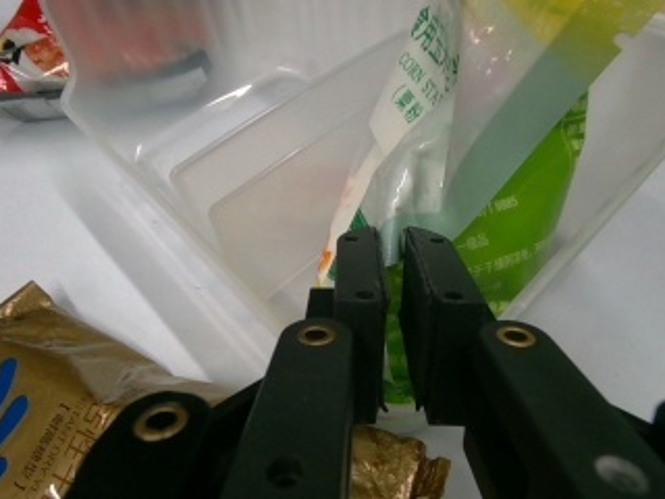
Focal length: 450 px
does the camera sit more than 30 centimeters from the bag at column 493, row 156
(A) No (B) Yes
Answer: A
8 centimeters — is the point at column 15, row 335 closer than that to the camera?
(A) Yes (B) No
Answer: B
I'd like to know the distance between the bag at column 493, row 156 and the point at column 202, row 271.
(A) 6 centimeters (B) 9 centimeters (C) 15 centimeters
Answer: C
Find the depth of the point at column 202, row 271.
(A) 132 centimeters (B) 21 centimeters (C) 72 centimeters (D) 39 centimeters
Answer: B
Which is farther away in this picture, the point at column 593, row 92 or the point at column 1, row 150?
(A) the point at column 593, row 92 (B) the point at column 1, row 150
Answer: B
Tell me the distance from the viewpoint to the point at column 424, row 235.
(A) 10 centimeters (B) 16 centimeters
Answer: A
